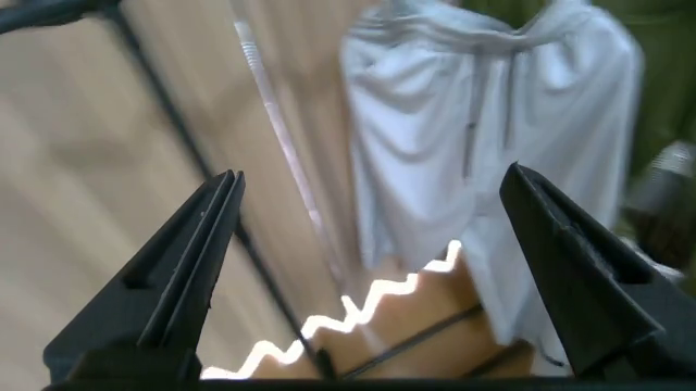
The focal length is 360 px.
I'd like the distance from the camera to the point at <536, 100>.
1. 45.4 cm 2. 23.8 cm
1
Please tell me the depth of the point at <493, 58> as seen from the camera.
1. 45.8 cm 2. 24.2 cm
1
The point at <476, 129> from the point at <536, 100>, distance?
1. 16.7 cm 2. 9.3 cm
2
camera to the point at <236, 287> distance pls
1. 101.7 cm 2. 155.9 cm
1
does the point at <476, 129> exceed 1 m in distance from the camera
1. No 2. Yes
1
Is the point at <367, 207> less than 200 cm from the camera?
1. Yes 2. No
1
